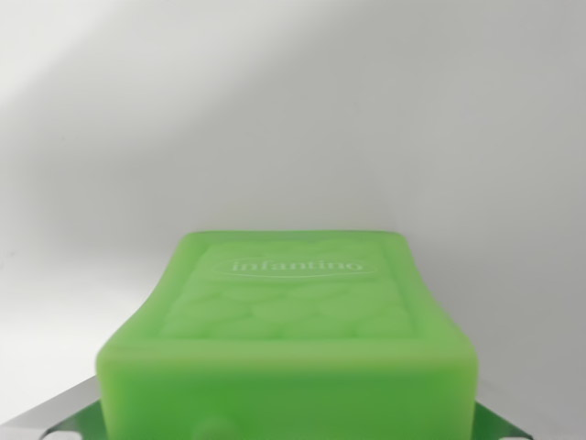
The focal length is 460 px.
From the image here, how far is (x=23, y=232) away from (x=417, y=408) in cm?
9.9

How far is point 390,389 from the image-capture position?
69mm

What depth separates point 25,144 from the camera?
0.108 meters

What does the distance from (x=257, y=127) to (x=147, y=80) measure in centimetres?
2.6

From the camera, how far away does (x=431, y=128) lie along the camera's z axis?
4.14 inches

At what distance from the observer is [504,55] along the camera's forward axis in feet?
0.329

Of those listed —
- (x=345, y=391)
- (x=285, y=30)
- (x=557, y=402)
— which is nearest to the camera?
(x=345, y=391)

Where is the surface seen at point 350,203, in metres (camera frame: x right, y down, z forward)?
(0.012, -0.004, 0.110)

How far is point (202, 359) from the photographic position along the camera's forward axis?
6.8cm

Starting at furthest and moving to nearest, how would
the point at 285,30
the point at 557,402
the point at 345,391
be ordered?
1. the point at 557,402
2. the point at 285,30
3. the point at 345,391

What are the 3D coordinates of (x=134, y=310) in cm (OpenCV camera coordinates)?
(-4.3, 2.3, 12.0)

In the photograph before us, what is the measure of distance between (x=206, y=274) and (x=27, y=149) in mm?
54

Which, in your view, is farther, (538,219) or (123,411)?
(538,219)

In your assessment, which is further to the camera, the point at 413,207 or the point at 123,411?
the point at 413,207

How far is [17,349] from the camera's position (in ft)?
0.405

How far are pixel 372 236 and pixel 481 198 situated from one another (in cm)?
2.7

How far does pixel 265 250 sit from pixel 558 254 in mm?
71

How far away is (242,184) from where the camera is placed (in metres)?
0.110

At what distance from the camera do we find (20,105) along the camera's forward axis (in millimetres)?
105

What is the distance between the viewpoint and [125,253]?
0.115 meters

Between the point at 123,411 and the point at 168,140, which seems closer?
the point at 123,411

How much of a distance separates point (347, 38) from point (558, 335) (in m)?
0.090

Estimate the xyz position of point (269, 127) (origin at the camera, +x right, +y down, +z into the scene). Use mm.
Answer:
(-7, -21, 106)
